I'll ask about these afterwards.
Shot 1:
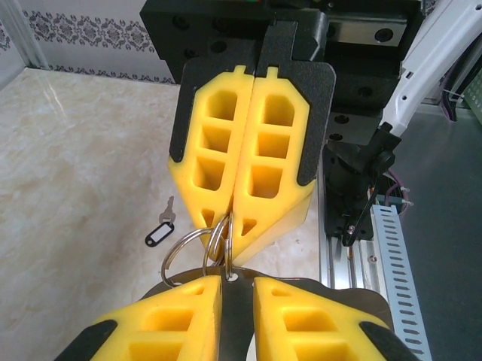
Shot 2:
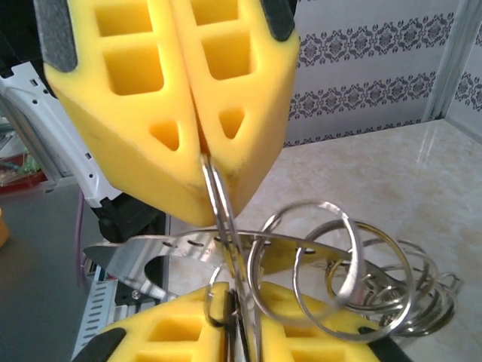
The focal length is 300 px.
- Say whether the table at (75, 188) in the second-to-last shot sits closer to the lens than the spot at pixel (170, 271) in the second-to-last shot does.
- no
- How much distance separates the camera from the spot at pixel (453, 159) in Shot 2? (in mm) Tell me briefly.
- Somewhere near 634 millimetres.
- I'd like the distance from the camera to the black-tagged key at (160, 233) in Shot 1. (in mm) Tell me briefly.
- Its depth is about 440 millimetres.
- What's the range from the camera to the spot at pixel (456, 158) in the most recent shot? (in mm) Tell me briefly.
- Approximately 638 millimetres.
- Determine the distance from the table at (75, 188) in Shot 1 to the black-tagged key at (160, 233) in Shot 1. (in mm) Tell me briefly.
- About 176 millimetres.
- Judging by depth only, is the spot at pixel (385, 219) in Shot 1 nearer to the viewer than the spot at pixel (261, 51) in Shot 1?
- no
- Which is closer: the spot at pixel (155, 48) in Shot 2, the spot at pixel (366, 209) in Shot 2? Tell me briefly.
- It's the spot at pixel (155, 48) in Shot 2.
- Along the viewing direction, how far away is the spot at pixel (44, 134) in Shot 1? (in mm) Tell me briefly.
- Depth: 573 millimetres.
